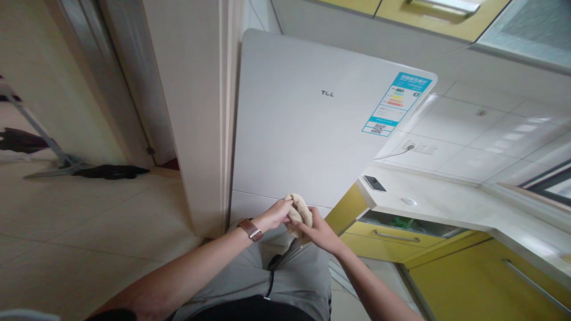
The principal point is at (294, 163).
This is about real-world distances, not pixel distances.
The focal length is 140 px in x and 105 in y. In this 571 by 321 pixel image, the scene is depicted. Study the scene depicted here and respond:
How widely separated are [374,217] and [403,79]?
2.958 feet

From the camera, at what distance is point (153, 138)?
1398mm

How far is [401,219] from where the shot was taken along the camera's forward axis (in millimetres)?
890

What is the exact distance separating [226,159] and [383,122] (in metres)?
0.597

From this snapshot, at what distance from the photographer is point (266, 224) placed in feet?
1.013

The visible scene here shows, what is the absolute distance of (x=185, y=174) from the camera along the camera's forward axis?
61.7cm

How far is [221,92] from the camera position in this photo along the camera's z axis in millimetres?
401

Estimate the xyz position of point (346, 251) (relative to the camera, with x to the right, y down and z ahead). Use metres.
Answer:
(0.111, 0.248, 0.294)

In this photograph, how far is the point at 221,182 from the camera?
64.1 cm

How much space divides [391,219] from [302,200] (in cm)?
82.9

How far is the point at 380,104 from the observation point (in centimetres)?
41.3

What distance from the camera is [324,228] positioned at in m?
0.333

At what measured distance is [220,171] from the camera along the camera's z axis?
0.595m

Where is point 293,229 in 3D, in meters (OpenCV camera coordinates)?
(-0.002, 0.228, 0.357)

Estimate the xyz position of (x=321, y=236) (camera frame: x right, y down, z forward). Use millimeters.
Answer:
(62, 222, 314)

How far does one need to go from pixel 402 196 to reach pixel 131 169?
2555 millimetres

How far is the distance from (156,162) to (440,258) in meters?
2.896
